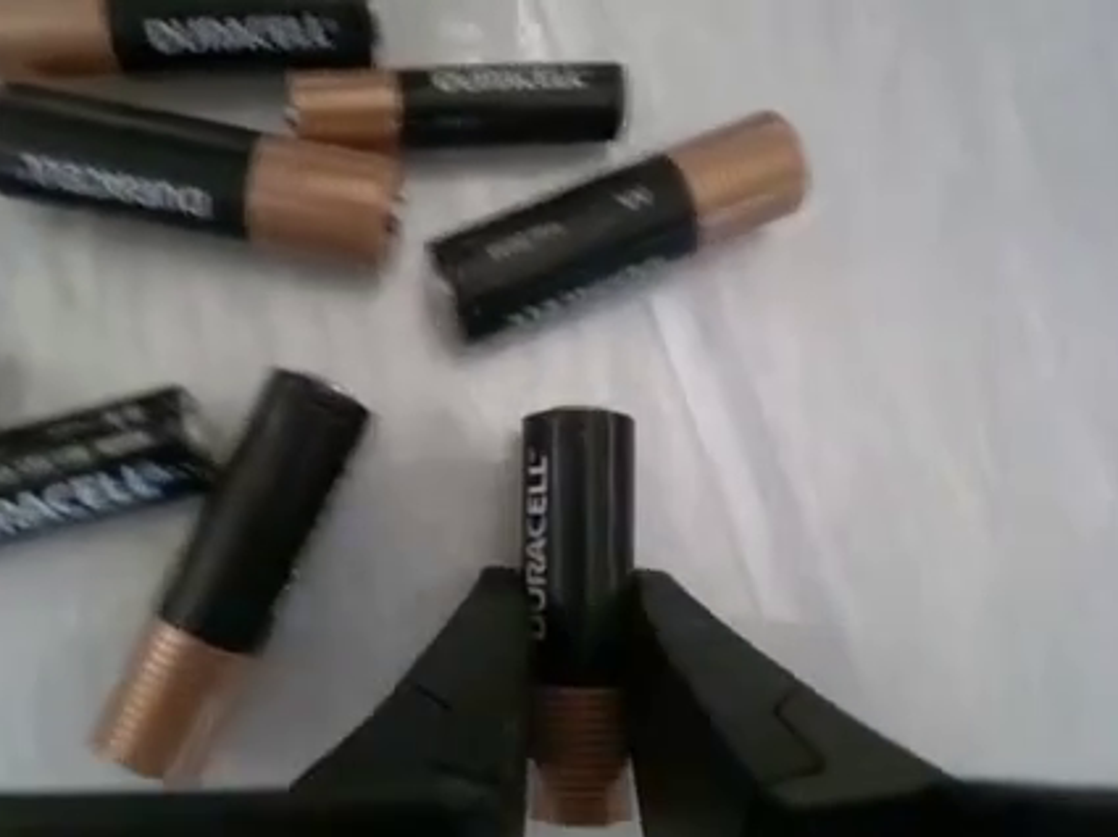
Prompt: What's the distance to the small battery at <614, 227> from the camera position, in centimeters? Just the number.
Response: 9.8

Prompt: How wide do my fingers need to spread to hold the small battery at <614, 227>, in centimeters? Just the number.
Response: 1.2

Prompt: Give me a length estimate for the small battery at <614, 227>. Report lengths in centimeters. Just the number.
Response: 4.7

